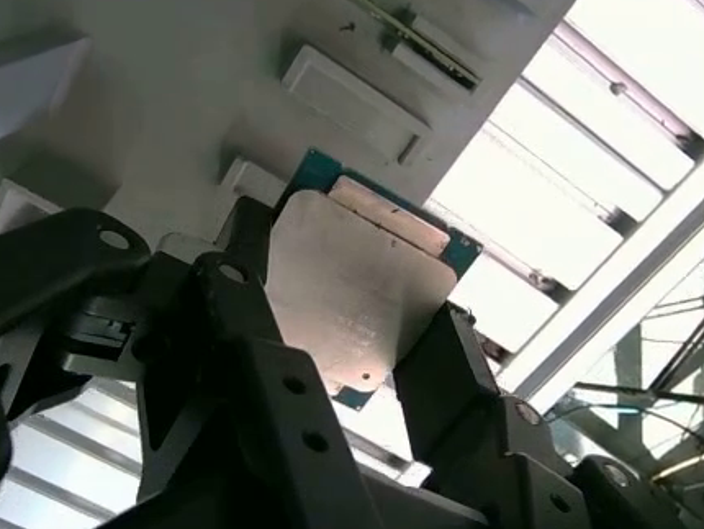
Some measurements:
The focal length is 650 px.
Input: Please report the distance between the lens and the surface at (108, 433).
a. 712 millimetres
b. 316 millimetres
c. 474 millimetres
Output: b. 316 millimetres
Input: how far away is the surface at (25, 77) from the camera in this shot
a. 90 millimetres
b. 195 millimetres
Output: b. 195 millimetres
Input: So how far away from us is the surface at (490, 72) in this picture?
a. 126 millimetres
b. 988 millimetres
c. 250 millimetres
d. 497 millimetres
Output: c. 250 millimetres
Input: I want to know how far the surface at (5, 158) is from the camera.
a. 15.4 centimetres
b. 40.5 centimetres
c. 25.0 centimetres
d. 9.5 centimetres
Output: c. 25.0 centimetres
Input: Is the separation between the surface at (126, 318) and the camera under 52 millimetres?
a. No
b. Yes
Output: a. No
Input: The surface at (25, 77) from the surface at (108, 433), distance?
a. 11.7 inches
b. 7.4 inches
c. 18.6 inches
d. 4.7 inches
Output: b. 7.4 inches
